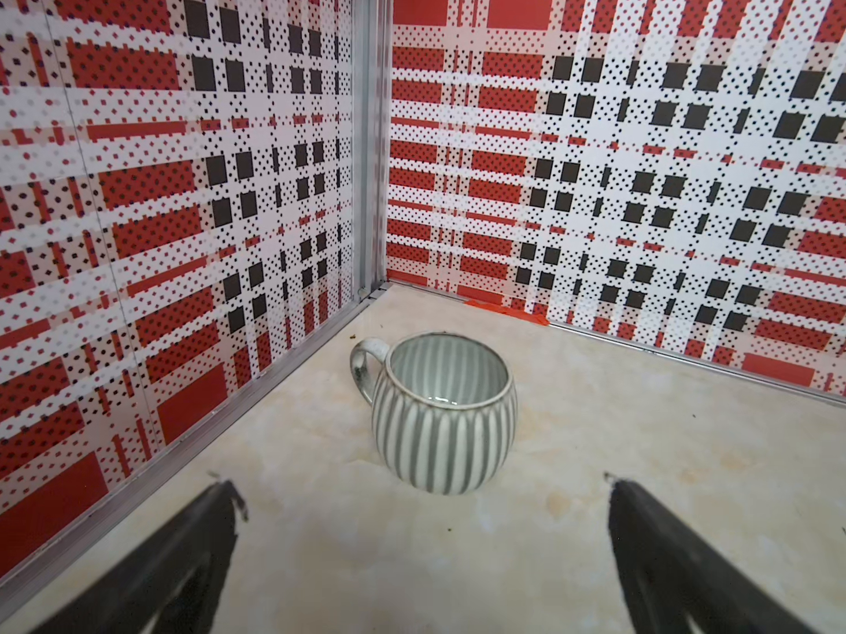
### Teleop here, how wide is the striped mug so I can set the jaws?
About 3.8 inches.

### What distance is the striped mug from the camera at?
About 9.2 inches.

